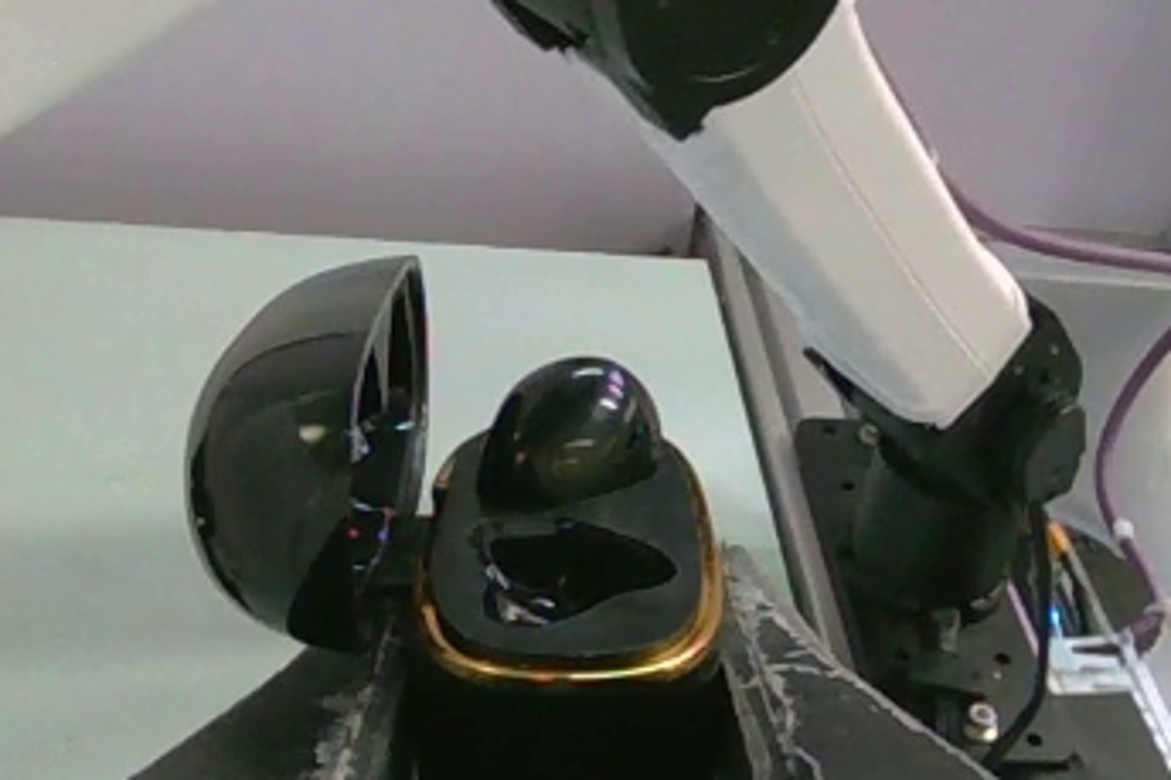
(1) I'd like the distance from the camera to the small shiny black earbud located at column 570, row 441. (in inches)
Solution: Looks like 5.0 in.
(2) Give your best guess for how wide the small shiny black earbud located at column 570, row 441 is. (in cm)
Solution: The small shiny black earbud located at column 570, row 441: about 1.6 cm.
